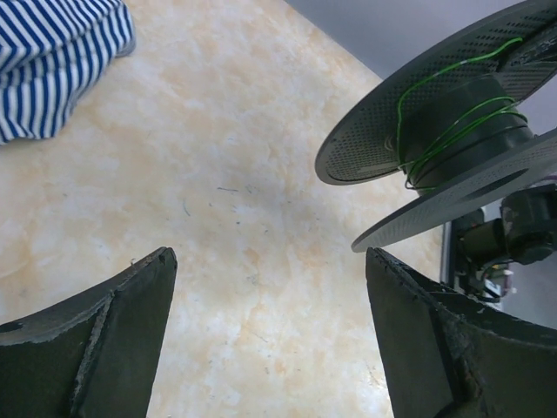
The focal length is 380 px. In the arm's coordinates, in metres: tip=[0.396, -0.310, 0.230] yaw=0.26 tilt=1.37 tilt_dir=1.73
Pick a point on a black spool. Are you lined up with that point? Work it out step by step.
Black spool: pixel (503, 132)
Spot straight below the gripper: (162, 335)
Offset right in the image ≈ 0.145 m
Offset up in the image ≈ 0.094 m
Image right, in the arm's axes = (cos(yaw), sin(yaw)) = (cos(0.26), sin(0.26)) = (0.966, 0.257)
Image up, in the arm's axes = (-sin(yaw), cos(yaw)) = (-0.257, 0.966)
Move = offset right × image right + offset up × image up = 0.145 × (0.966, 0.257) + 0.094 × (-0.257, 0.966) = (0.116, 0.128) m
New position = tip + move = (0.396, -0.310) + (0.116, 0.128) = (0.512, -0.182) m
Distance to move = √(0.116² + 0.128²) = 0.173 m
Lined up (within 0.02 m)? 0.173 ≥ 0.02, so no
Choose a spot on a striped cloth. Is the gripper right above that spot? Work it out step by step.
Striped cloth: pixel (1, 60)
Spot straight below the gripper: (162, 335)
Offset right in the image ≈ -0.165 m
Offset up in the image ≈ 0.191 m
Image right, in the arm's axes = (cos(yaw), sin(yaw)) = (cos(0.26), sin(0.26)) = (0.966, 0.257)
Image up, in the arm's axes = (-sin(yaw), cos(yaw)) = (-0.257, 0.966)
Move = offset right × image right + offset up × image up = -0.165 × (0.966, 0.257) + 0.191 × (-0.257, 0.966) = (-0.208, 0.142) m
New position = tip + move = (0.396, -0.310) + (-0.208, 0.142) = (0.188, -0.168) m
Distance to move = √((-0.208)² + 0.142²) = 0.252 m
Lined up (within 0.02 m)? 0.252 ≥ 0.02, so no
